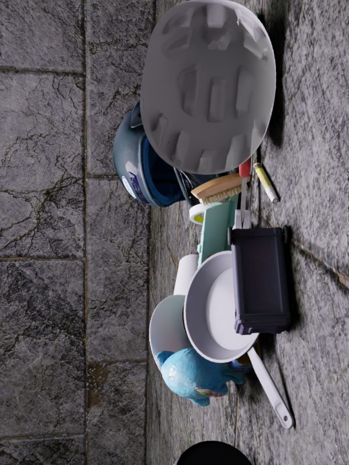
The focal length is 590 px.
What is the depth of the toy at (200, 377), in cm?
115.2
